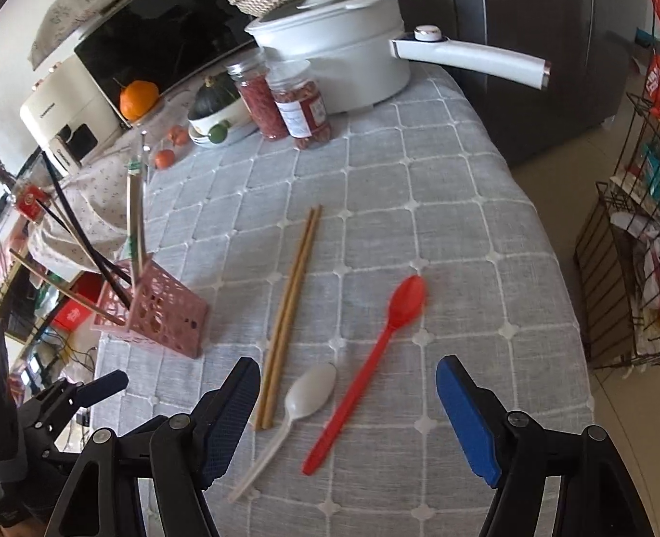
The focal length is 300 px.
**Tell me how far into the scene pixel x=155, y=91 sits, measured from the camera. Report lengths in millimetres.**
399 mm

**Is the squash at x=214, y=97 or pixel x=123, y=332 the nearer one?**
Pixel x=123, y=332

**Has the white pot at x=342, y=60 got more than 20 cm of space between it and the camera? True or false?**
True

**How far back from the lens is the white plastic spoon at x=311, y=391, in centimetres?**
22.1 cm

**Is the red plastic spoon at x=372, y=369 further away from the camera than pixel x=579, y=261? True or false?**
False

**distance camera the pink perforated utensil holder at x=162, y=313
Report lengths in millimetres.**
242 mm

